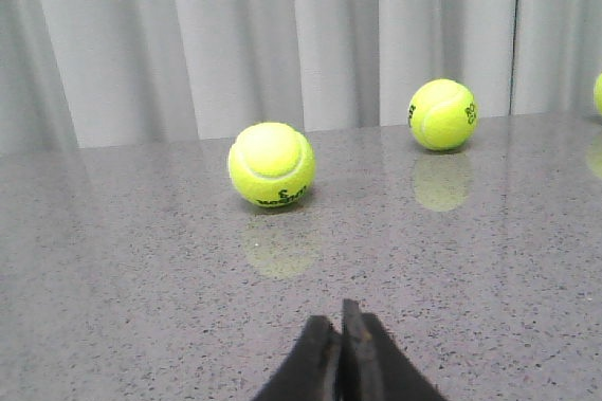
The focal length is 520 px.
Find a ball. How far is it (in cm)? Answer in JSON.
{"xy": [271, 158], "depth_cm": 38.8}
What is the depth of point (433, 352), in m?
0.238
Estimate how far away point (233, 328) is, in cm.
27.0
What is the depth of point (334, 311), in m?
0.276
